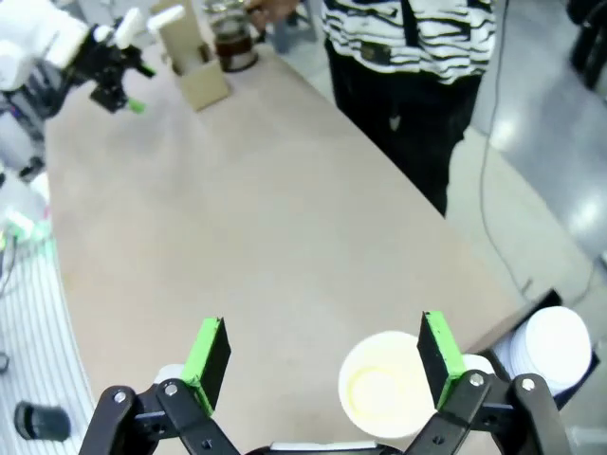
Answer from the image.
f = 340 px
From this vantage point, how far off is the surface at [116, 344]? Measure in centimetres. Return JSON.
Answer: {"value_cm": 45.0}
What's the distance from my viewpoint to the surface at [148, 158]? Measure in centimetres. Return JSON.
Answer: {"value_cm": 61.1}
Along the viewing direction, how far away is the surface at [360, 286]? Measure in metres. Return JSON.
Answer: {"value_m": 0.467}
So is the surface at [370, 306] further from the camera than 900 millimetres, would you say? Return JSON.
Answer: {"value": false}
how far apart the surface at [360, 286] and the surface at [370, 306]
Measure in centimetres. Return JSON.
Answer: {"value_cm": 3.1}
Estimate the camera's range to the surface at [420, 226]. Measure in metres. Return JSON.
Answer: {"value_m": 0.502}
